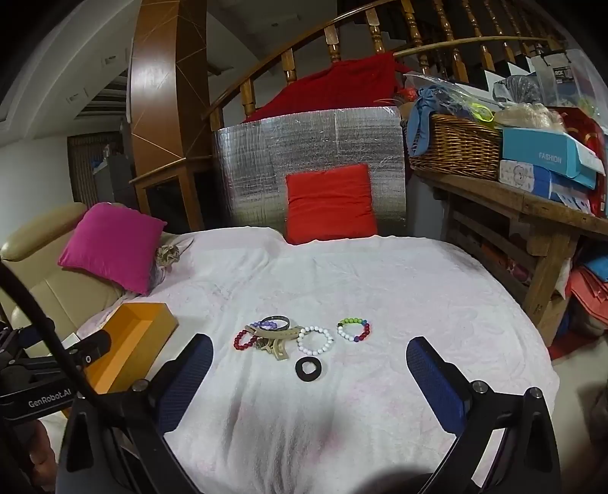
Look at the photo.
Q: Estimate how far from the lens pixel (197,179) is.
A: 108.2 cm.
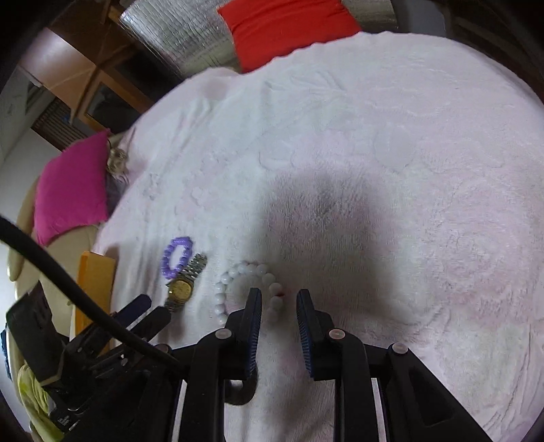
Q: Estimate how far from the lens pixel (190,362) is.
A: 6.6 cm.
